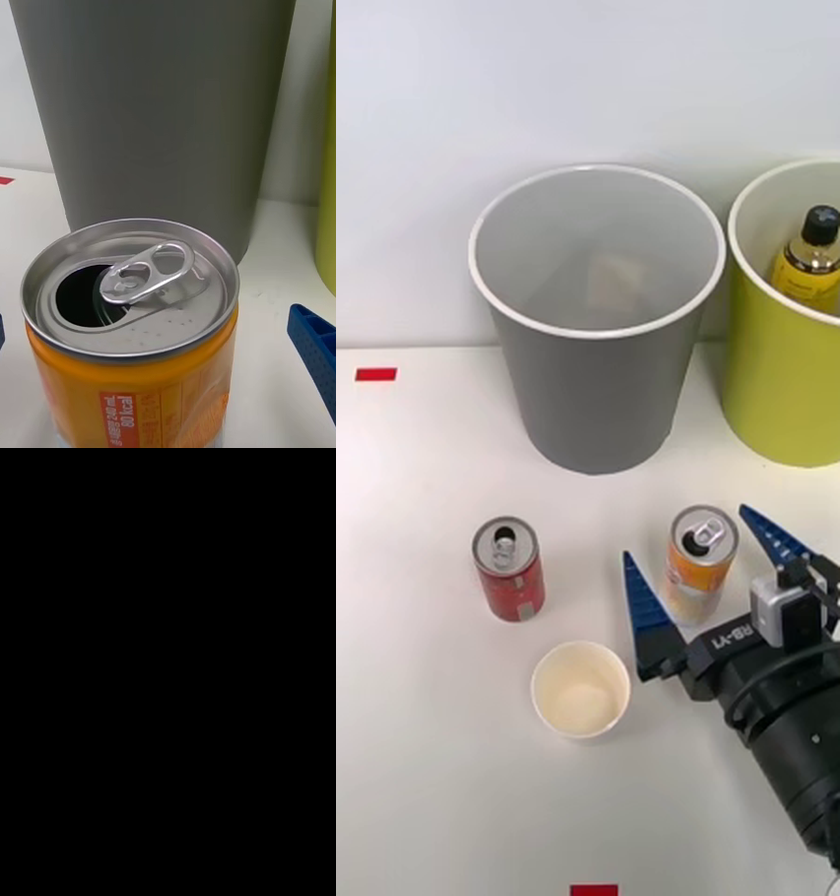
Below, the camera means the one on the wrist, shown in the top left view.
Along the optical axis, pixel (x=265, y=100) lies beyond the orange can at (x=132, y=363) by 0.177 metres.
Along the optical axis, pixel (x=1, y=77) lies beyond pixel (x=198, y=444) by 0.351 metres.
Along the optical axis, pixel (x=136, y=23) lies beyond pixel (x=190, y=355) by 0.109 metres.
